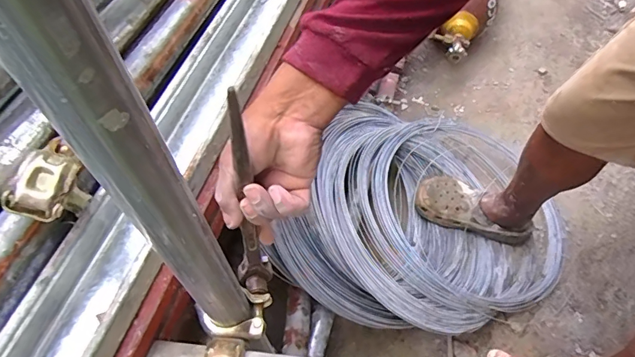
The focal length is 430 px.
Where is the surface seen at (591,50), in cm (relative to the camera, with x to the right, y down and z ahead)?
(94.7, -44.4, 148.5)

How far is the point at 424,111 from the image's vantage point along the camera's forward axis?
51.63 inches

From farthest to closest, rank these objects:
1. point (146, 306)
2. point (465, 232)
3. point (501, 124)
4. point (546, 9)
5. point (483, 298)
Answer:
point (546, 9) → point (501, 124) → point (465, 232) → point (483, 298) → point (146, 306)

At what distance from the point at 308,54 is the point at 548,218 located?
3.199 feet

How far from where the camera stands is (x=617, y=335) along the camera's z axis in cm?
94.6

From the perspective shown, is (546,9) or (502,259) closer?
(502,259)

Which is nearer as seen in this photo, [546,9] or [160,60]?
[160,60]

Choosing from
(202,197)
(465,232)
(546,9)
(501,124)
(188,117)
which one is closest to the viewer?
(202,197)

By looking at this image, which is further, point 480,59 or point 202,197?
point 480,59

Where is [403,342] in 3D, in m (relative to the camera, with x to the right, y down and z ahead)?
(0.187, 0.357, 0.936)

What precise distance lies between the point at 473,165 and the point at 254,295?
0.888m

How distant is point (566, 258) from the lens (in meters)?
1.041

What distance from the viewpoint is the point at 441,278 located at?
0.954 meters

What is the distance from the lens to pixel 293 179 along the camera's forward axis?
1.357 ft

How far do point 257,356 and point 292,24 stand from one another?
51.3cm

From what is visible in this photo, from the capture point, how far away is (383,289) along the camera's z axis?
82.4 centimetres

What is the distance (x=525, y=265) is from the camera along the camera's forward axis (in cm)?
102.3

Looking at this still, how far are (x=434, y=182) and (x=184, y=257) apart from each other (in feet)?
2.742

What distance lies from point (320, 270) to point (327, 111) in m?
0.481

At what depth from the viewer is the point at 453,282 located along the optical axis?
3.124 ft

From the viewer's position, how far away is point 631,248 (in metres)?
1.067

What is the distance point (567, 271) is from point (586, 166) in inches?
15.29

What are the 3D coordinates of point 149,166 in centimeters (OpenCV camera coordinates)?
(-10.1, -0.7, 25.7)
